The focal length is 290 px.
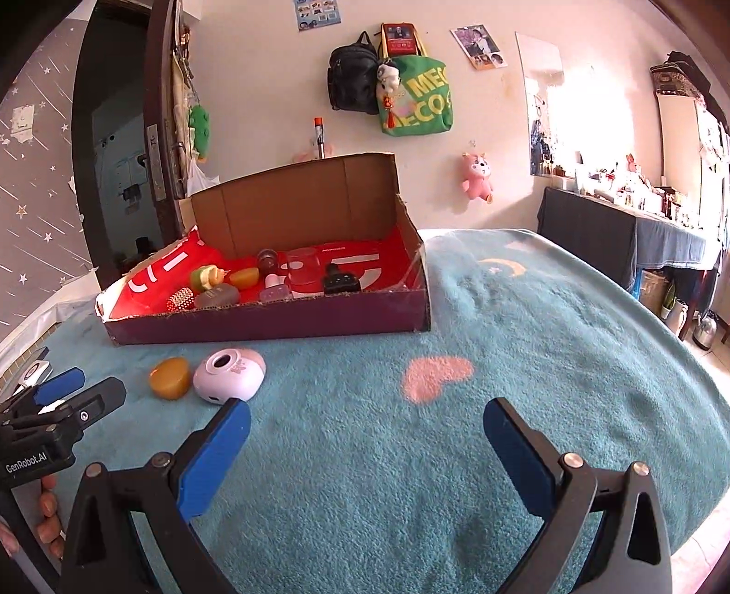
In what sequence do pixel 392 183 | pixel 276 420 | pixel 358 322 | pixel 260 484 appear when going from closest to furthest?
pixel 260 484
pixel 276 420
pixel 358 322
pixel 392 183

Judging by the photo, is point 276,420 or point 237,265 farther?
point 237,265

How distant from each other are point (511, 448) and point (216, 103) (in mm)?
1645

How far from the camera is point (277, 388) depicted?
6.81 inches

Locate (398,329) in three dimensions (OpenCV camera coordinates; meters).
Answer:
(0.026, 0.025, 0.216)

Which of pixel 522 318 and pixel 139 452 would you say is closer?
pixel 139 452

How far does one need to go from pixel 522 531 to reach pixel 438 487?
4.6cm

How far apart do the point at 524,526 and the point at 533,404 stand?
7.6 cm

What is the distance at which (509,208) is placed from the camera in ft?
4.179

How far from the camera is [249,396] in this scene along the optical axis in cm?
15.8

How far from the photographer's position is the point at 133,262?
311.4 cm

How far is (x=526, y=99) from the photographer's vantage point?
101.6 centimetres

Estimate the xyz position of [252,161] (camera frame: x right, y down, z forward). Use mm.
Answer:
(-551, -675, 1205)

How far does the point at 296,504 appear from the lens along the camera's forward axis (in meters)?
0.100

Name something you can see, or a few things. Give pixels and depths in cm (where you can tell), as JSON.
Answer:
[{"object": "cluttered dark table", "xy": [642, 229]}, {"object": "cardboard box", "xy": [273, 319], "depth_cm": 20.8}, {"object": "dark door", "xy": [157, 137], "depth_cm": 53.3}, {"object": "amber round disc", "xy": [170, 377], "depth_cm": 16.7}]

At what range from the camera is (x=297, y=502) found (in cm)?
10.1

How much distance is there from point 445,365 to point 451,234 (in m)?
0.338

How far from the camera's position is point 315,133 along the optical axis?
1151 millimetres
